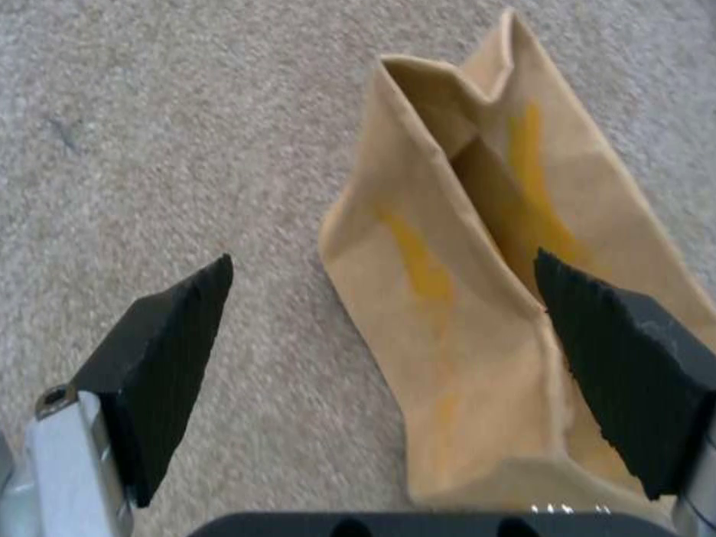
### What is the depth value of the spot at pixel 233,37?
Approximately 19.4 centimeters.

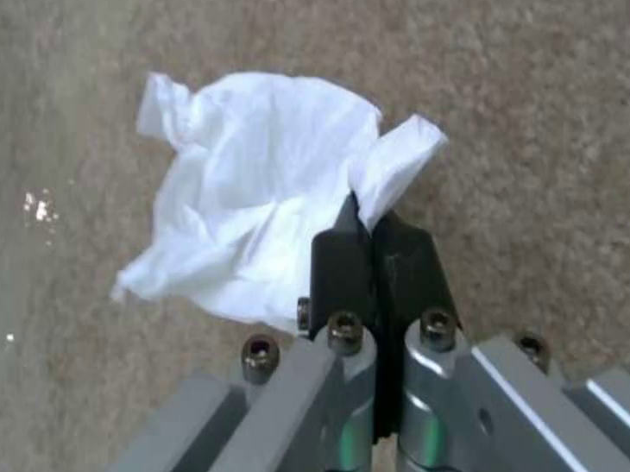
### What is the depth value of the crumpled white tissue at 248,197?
Approximately 15.1 centimeters.

